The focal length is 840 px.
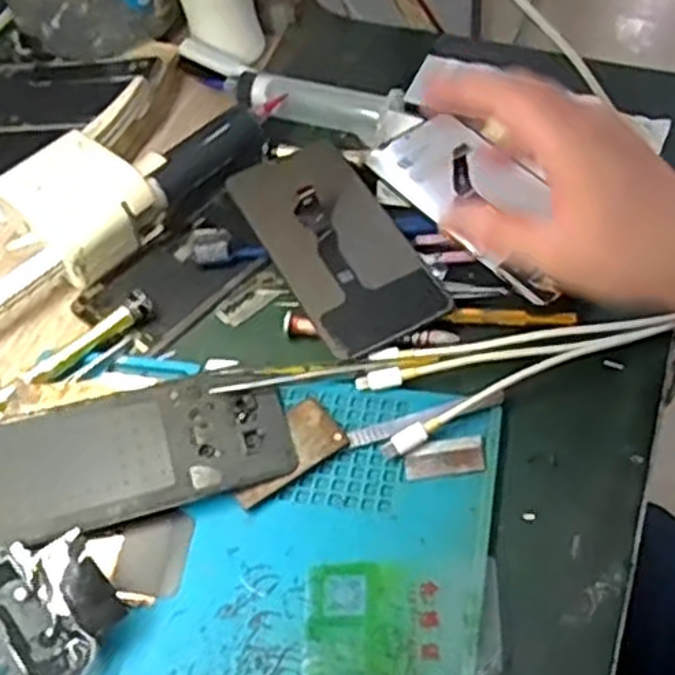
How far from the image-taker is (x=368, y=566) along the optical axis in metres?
0.379

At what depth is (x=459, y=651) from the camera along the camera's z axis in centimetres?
34.9

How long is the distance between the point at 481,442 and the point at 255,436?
11.2cm

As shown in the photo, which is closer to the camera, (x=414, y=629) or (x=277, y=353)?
(x=414, y=629)

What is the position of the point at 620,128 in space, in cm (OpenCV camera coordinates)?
(12.2, -8.9, 35.3)

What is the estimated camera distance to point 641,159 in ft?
1.151

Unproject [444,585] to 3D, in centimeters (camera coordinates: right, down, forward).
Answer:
(4.8, 11.2, 36.7)

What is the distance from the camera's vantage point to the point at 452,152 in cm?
49.5

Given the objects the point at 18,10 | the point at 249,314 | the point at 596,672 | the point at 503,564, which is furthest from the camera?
the point at 18,10

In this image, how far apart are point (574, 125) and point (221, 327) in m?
0.224

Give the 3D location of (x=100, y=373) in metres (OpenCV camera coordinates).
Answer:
(-0.121, 0.020, 0.456)

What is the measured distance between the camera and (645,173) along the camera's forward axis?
1.150 ft

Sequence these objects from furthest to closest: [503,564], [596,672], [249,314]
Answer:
[249,314], [503,564], [596,672]

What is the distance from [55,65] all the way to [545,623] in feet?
1.614

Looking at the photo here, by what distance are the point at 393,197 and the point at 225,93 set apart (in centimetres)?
14.8

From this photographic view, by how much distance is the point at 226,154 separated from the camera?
1.814 feet

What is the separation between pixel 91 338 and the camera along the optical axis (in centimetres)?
46.5

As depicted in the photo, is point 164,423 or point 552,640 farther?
point 164,423

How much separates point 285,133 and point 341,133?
0.126 feet

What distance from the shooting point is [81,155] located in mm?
488

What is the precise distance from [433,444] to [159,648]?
0.509 ft

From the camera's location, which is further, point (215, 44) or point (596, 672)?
point (215, 44)

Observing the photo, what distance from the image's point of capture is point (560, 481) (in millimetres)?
394
